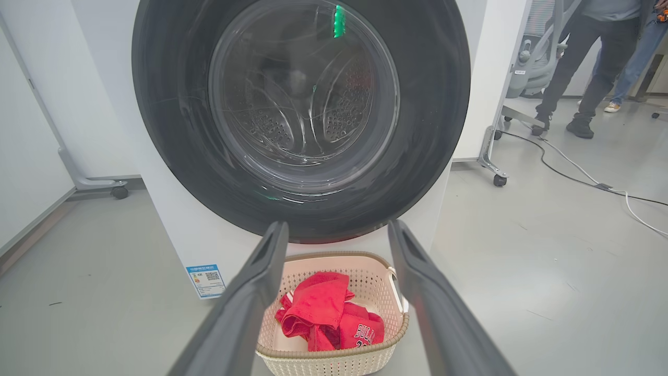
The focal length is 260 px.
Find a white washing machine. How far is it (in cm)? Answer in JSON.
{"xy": [288, 100], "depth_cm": 45.0}
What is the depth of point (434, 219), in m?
0.575
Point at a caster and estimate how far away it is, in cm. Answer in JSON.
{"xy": [499, 180], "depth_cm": 111.7}
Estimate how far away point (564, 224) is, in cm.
88.0
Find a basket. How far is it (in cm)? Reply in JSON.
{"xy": [351, 362], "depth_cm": 37.5}
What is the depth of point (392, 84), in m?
0.399
